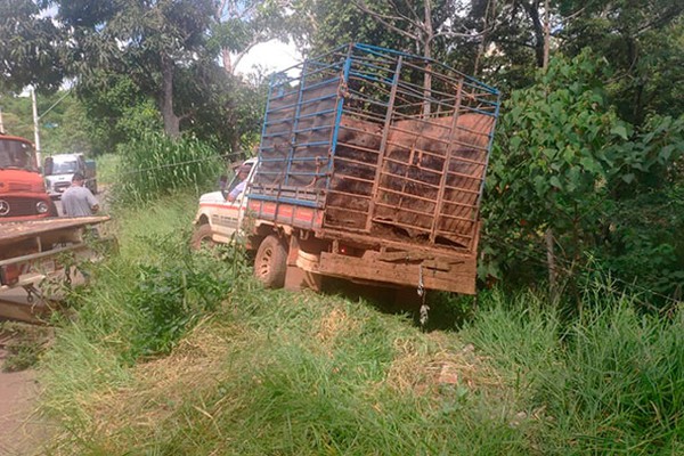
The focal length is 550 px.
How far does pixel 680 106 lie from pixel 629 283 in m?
5.03

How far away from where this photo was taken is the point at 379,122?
6.32 m

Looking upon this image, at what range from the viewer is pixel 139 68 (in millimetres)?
17469

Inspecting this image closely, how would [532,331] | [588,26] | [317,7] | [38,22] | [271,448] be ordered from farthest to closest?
[38,22] → [317,7] → [588,26] → [532,331] → [271,448]

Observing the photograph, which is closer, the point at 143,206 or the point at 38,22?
the point at 143,206

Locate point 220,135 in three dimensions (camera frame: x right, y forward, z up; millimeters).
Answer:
(-4309, 19594, 3297)

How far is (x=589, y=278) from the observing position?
499cm

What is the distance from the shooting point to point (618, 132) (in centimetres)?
407

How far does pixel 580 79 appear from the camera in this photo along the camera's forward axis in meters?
4.68

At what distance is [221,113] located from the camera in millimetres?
19484

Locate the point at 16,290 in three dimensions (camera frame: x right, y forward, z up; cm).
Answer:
(-357, 605, -68)

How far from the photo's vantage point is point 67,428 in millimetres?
3383

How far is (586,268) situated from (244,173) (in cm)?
496

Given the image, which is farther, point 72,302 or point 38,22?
point 38,22

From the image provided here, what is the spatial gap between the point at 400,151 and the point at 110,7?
590 inches

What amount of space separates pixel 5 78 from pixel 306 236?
1569 cm

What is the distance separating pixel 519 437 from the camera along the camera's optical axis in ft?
9.66

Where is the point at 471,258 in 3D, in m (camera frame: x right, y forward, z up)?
(1.21, 5.14, -0.28)

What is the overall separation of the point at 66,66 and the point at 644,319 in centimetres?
1722

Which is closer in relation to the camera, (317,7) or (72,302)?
(72,302)

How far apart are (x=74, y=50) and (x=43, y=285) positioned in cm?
1348

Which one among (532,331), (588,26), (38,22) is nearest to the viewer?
(532,331)

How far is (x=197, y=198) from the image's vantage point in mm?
12078
